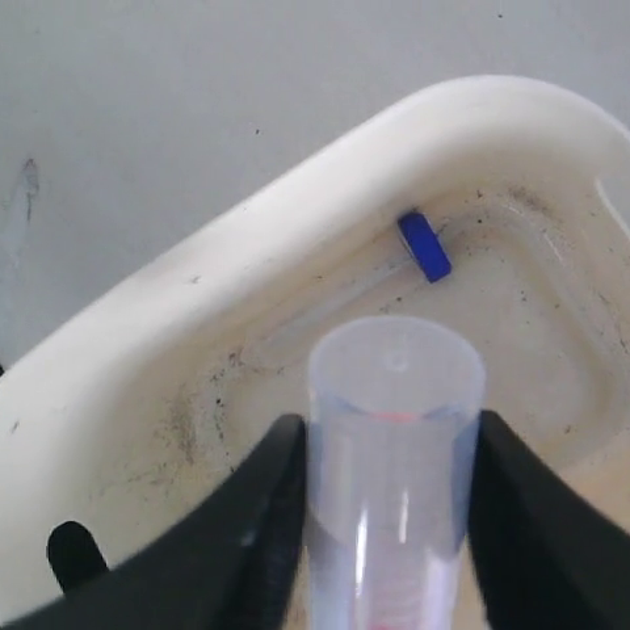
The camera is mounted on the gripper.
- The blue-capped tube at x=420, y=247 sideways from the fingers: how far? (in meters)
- right: 0.018 m
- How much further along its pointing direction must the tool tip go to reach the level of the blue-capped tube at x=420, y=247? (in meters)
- 0.199 m
